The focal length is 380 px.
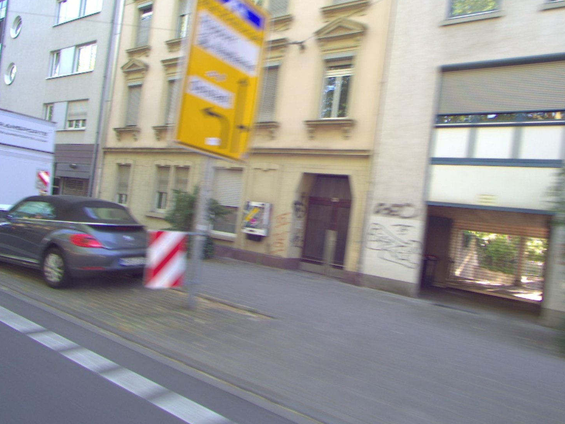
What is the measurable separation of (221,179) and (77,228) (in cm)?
775

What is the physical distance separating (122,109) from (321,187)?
33.5 ft

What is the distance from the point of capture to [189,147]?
563cm

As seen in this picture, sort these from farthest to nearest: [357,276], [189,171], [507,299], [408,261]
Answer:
[189,171]
[507,299]
[357,276]
[408,261]

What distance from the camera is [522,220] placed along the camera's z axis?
10.1 m

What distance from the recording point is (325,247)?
12.0 metres

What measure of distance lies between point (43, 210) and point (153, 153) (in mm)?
9434

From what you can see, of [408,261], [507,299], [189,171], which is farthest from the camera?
[189,171]

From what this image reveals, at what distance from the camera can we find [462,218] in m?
11.7

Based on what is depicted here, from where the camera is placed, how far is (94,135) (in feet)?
61.4

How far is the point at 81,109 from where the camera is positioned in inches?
778

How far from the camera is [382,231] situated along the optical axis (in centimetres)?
1016

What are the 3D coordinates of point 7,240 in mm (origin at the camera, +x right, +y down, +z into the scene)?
(-4984, 505, 7319)

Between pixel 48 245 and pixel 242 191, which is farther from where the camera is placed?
pixel 242 191

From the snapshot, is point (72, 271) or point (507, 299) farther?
point (507, 299)

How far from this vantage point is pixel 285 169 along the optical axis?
12246 mm

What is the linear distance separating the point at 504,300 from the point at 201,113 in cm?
1090

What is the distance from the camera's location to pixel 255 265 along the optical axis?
1209 centimetres

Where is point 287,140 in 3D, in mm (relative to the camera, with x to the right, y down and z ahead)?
(165, -2206, 12338)

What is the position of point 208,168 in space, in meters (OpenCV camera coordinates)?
(-2.70, -1.51, 14.31)

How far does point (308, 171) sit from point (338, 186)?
1.09 meters

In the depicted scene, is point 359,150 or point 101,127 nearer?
point 359,150

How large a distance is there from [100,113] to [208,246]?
10.3 metres
